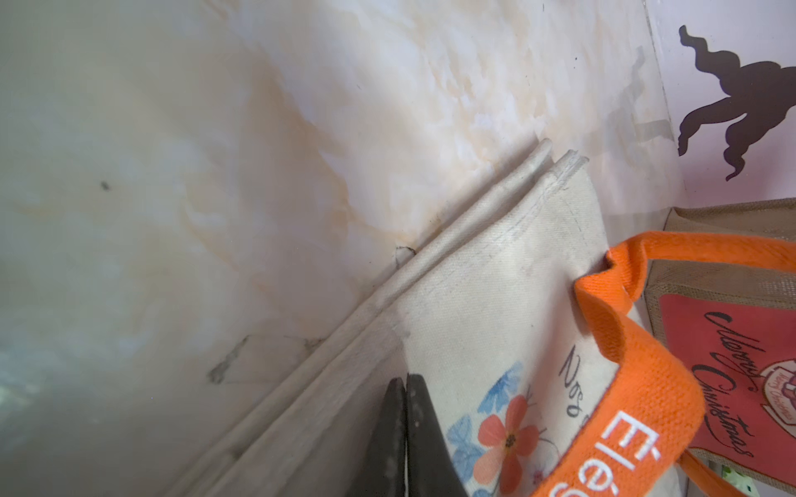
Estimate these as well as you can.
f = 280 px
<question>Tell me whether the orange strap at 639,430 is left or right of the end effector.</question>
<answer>right</answer>
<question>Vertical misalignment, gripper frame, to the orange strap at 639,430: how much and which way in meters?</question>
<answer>down: 0.023</answer>
